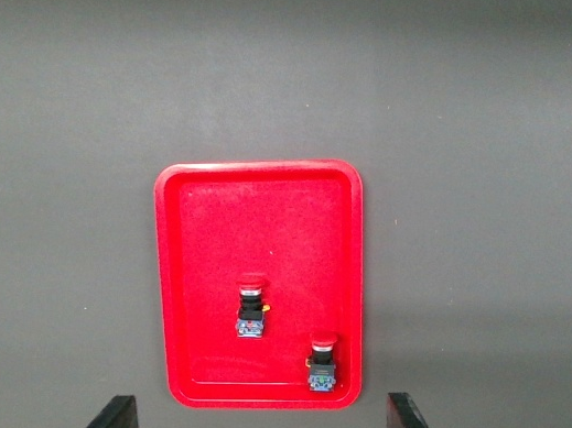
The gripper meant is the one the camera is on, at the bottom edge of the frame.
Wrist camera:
Relative to the claw's center line in the wrist camera, how far up or down is the red tray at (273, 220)? up: 8.0 centimeters
